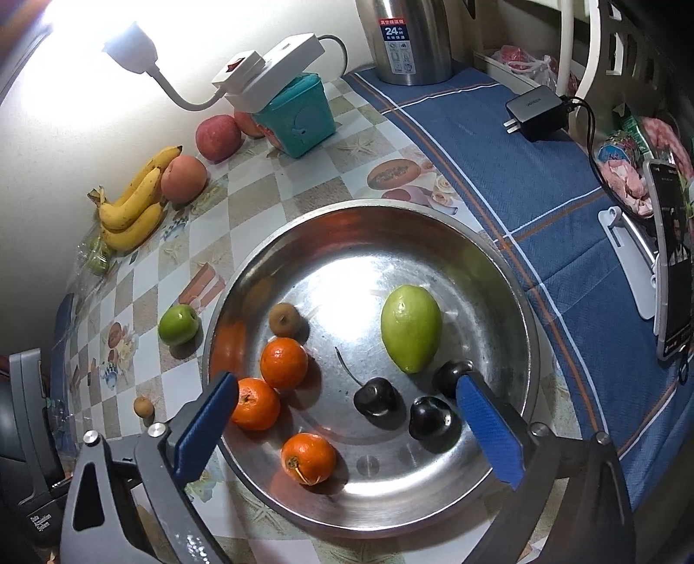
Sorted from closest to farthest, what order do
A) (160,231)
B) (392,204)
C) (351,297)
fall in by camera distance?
1. (392,204)
2. (351,297)
3. (160,231)

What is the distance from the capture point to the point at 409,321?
14.9cm

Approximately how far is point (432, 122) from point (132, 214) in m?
0.442

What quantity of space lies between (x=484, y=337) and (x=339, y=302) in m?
0.110

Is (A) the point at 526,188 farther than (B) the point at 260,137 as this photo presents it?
No

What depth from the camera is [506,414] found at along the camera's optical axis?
7.3 cm

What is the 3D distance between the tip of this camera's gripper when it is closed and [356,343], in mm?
62

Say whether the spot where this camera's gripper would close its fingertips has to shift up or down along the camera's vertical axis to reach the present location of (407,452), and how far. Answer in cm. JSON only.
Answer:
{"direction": "down", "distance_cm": 6.7}

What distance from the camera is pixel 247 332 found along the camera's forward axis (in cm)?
20.9

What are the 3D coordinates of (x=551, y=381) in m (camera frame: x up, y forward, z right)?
(-0.058, 0.139, 0.143)

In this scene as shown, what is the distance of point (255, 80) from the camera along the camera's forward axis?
17.8cm

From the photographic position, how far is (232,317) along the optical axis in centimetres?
20.2

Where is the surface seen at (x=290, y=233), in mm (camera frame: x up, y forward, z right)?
(52, 204, -44)

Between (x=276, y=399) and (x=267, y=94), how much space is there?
0.898 ft

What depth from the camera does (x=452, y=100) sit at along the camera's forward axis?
25.6 centimetres

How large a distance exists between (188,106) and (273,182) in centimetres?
13.6

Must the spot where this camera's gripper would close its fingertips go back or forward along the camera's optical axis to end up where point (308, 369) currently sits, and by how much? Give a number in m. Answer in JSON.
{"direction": "forward", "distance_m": 0.065}

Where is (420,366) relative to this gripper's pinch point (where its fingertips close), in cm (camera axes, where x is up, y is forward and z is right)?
(-0.4, 2.0, 4.3)

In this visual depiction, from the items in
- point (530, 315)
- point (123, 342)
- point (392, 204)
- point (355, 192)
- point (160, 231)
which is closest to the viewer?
point (530, 315)

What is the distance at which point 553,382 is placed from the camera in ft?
0.452

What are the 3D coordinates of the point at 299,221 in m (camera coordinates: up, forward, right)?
(0.061, 0.202, -0.036)

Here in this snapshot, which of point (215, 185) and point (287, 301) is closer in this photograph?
point (287, 301)

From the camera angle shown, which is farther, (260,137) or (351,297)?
(260,137)

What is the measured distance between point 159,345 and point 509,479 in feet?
1.084

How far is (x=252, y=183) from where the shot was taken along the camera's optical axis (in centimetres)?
28.8

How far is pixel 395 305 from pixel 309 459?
110mm

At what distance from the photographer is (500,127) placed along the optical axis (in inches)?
8.74
